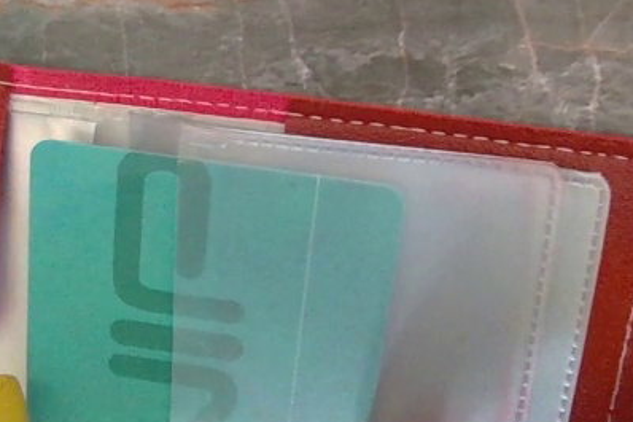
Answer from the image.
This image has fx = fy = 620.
When pixel columns are numbered from the left, which object has the smaller column index, the teal card at x=210, y=298 or the wallet?

the teal card

In the picture, if the wallet slid a little to the right, would the sideways gap between the wallet and the teal card at x=210, y=298 widen?

yes

